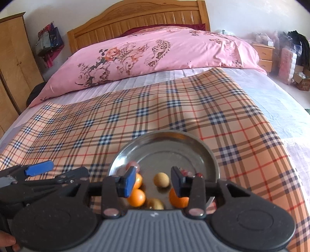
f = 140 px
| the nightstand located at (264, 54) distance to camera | 1.256 meters |
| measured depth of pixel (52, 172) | 0.334 meters |
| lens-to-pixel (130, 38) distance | 0.839 meters |
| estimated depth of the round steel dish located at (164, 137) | 0.320 meters |
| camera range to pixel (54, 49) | 1.574 meters |
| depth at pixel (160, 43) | 0.734 meters |
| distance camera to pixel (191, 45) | 0.724 meters |
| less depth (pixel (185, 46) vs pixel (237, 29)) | pixel (185, 46) |
